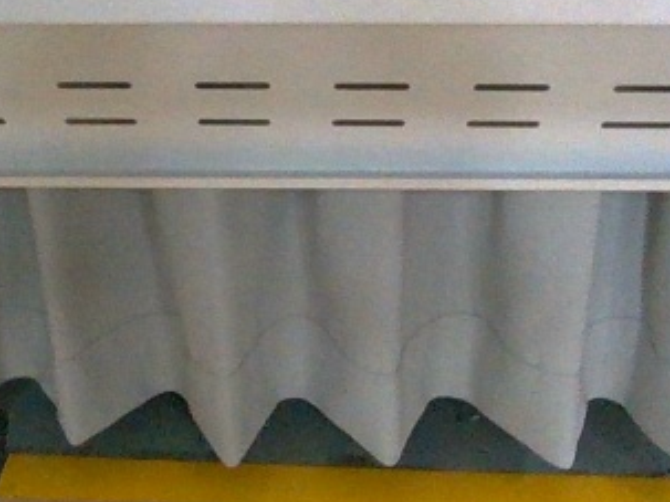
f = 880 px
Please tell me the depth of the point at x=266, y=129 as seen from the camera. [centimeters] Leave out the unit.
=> 67.1
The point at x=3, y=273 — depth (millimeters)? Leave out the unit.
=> 756
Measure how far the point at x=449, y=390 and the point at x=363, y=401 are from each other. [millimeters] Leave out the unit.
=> 76
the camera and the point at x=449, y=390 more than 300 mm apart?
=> yes
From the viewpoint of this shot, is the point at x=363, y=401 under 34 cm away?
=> no
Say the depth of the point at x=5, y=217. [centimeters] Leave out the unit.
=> 73.9
